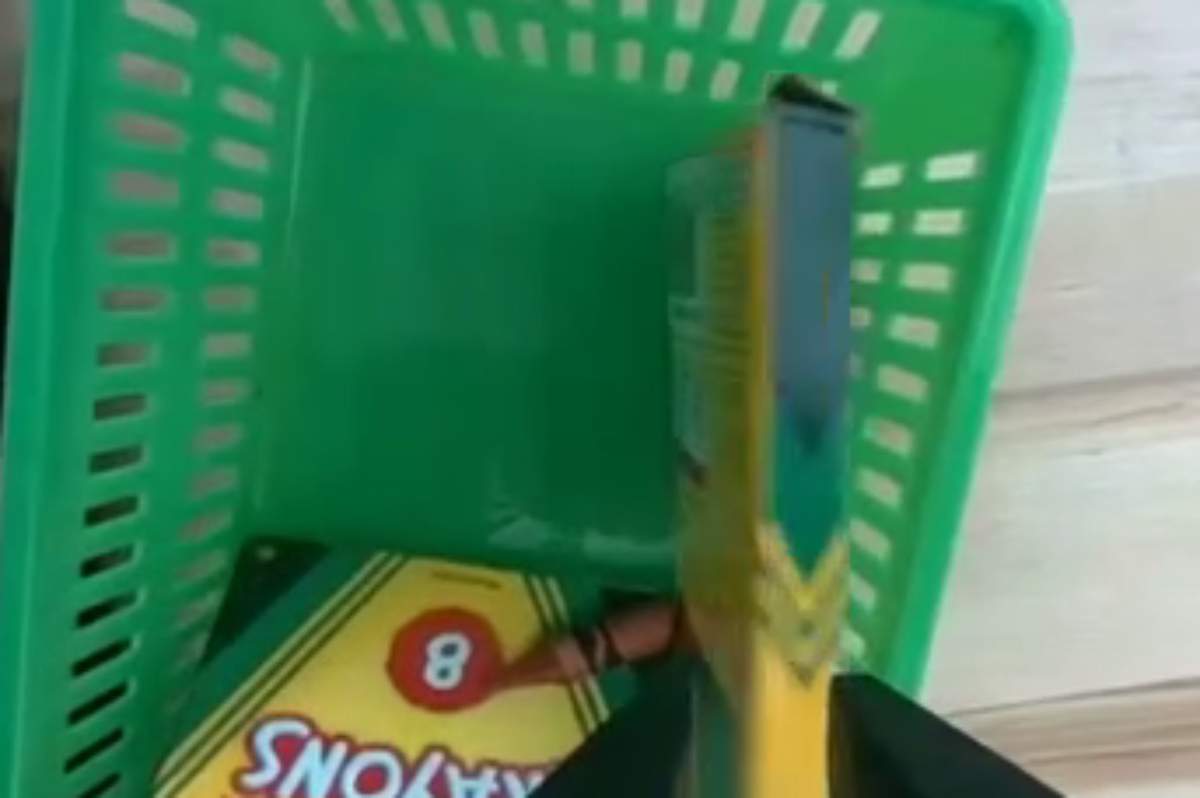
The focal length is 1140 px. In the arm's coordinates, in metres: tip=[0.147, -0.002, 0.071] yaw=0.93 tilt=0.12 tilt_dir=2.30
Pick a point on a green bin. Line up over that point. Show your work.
Green bin: at (145, 404)
Going straight down, the gripper lands at: (715, 521)
Error right in the image: about -0.077 m
Error up in the image: about 0.025 m
Image right, in the arm's axes = (cos(yaw), sin(yaw)) = (cos(0.93), sin(0.93)) = (0.598, 0.802)
Image up, in the arm's axes = (-sin(yaw), cos(yaw)) = (-0.802, 0.598)
Move = error right * image right + error up * image up = -0.077 * (0.598, 0.802) + 0.025 * (-0.802, 0.598) = (-0.066, -0.047) m
New position = tip + move = (0.147, -0.002) + (-0.066, -0.047) = (0.081, -0.049) m
Length of the move = sqrt((-0.066)^2 + (-0.047)^2) = 0.081 m
Lined up before moving (within 0.02 m)? 0.081 >= 0.02, so no
